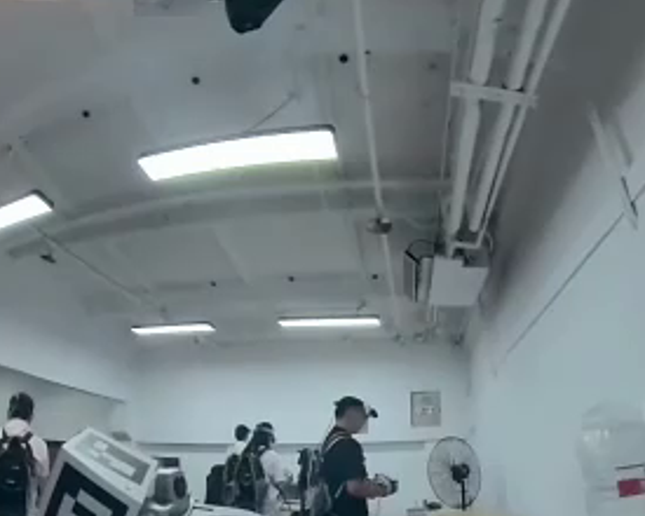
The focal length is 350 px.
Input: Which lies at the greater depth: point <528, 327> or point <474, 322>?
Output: point <474, 322>
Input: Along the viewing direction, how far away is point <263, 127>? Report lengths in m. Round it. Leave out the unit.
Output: 3.1
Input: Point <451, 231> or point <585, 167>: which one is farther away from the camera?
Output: point <451, 231>
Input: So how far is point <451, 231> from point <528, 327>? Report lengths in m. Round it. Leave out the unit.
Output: 0.9
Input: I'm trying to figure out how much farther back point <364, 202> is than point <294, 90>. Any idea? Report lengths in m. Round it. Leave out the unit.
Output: 0.6
